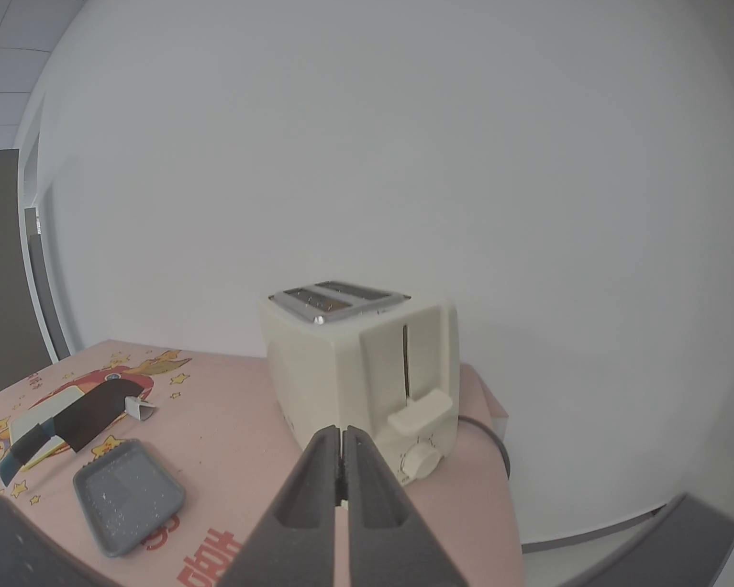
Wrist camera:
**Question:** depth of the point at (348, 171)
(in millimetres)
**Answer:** 346 mm

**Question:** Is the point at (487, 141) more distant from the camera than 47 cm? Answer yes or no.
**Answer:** no

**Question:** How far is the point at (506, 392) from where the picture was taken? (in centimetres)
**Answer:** 37.7 cm

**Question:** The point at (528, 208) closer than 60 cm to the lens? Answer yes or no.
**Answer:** yes

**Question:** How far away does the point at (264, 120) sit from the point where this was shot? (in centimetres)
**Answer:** 35.0 cm

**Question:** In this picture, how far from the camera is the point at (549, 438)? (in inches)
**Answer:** 14.6 in

